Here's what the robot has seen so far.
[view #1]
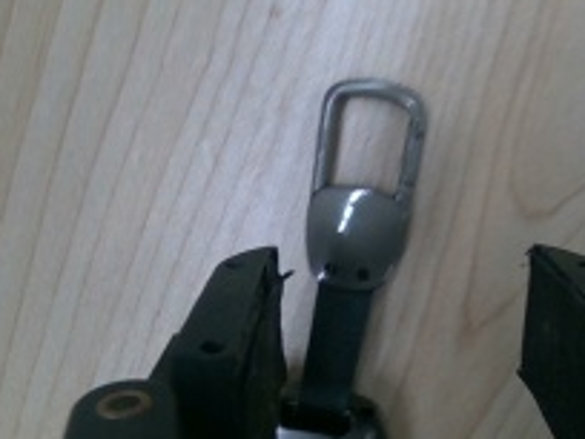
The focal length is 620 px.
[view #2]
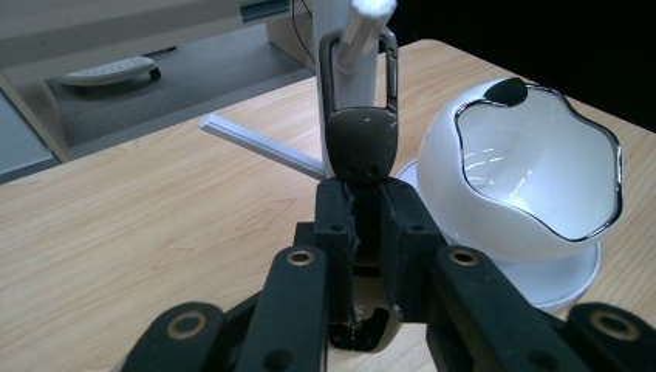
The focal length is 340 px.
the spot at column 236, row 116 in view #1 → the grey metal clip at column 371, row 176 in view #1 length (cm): 3
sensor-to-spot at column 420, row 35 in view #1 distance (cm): 13
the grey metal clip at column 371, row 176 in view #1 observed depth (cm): 13
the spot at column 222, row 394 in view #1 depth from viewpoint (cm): 7
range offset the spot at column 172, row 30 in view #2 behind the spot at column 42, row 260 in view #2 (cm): 107
